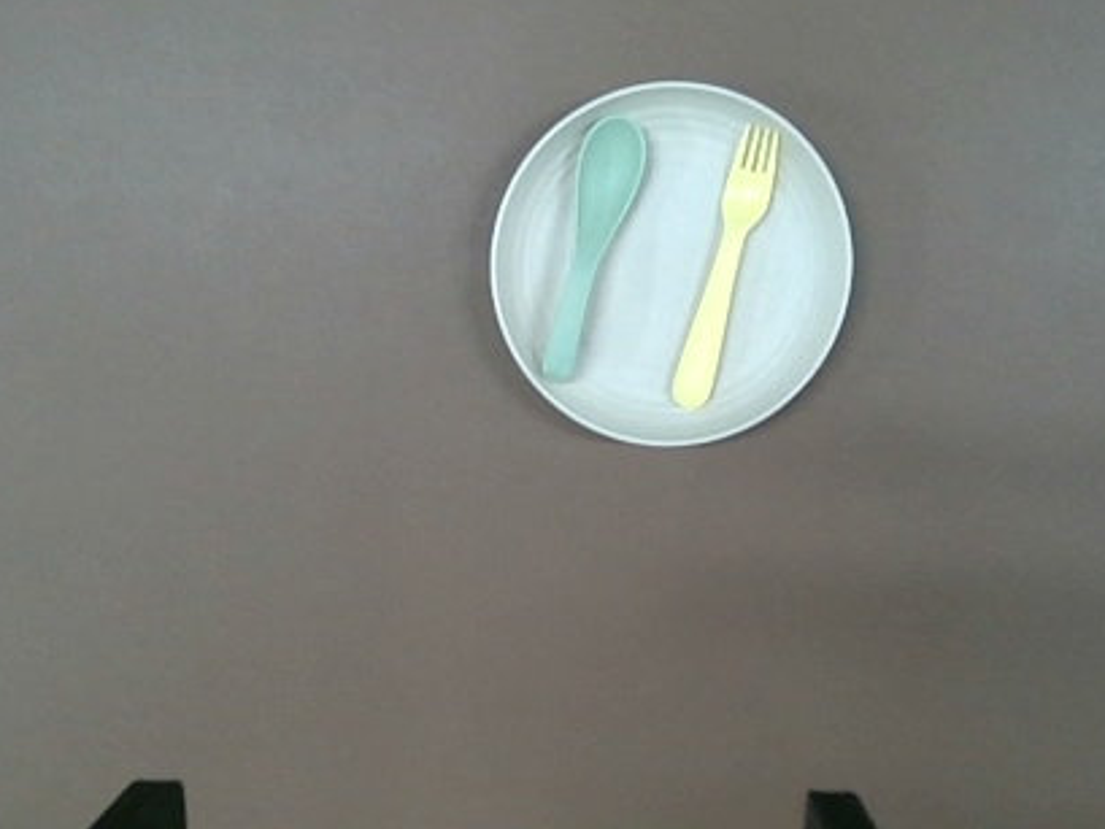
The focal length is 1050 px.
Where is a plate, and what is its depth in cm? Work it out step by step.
Position in the image: (663, 346)
Edge pixels: (671, 82), (671, 446)
Apparent span = 446 - 82 = 364 px
True span ≈ 20.3 cm
Depth = focal length × true span / apparent span = 1050 × 20.3 / 364 = 58.6 cm
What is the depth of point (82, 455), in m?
0.621
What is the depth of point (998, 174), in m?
0.584
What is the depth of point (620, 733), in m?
0.641
